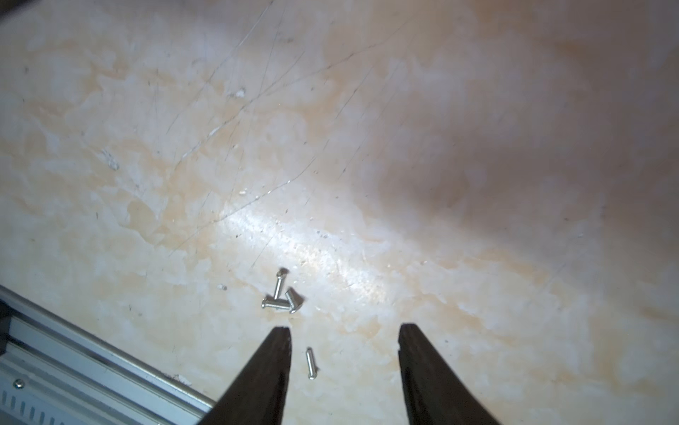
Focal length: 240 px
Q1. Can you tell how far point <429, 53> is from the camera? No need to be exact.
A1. 15 cm

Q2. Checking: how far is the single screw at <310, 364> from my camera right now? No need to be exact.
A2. 20 cm

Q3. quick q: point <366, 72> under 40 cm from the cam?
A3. Yep

